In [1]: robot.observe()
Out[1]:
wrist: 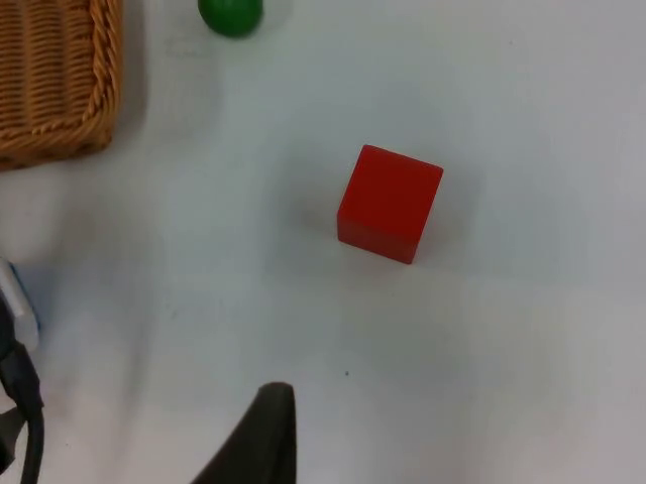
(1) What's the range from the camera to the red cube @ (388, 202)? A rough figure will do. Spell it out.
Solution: fourteen inches
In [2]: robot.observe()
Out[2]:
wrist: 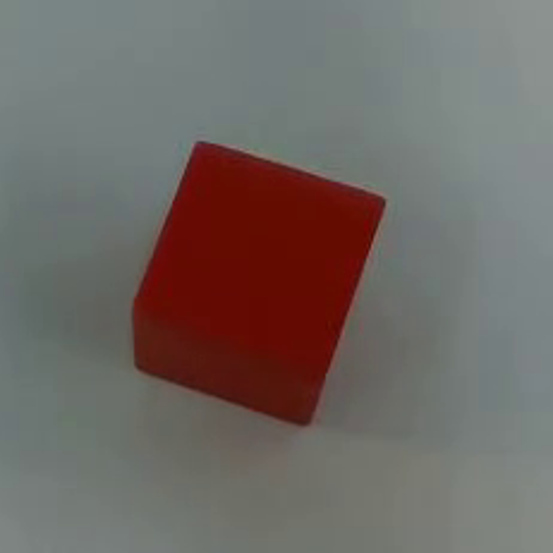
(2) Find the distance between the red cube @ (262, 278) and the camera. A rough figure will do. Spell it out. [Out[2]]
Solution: fourteen inches
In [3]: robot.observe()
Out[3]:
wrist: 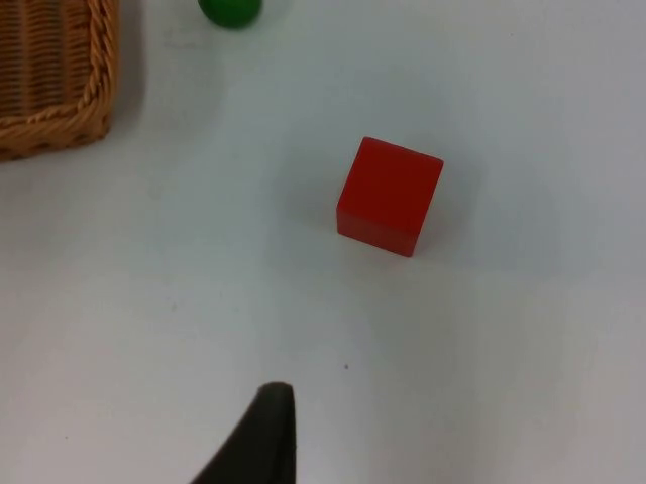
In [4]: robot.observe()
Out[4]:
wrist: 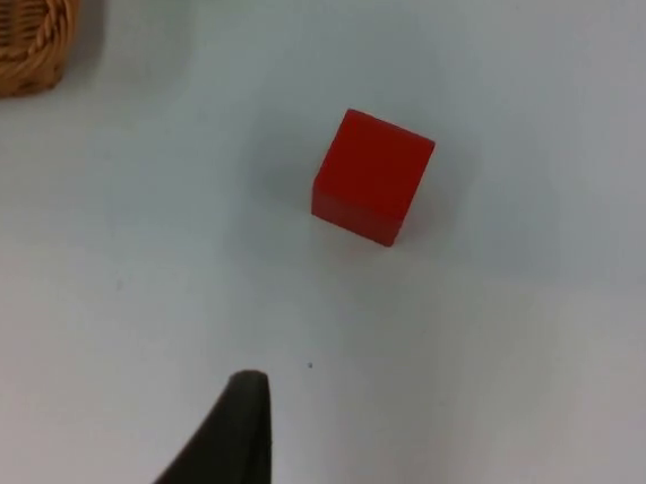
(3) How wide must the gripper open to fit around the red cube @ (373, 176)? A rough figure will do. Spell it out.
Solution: two inches
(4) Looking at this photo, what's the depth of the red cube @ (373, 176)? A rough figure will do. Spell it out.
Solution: thirteen inches
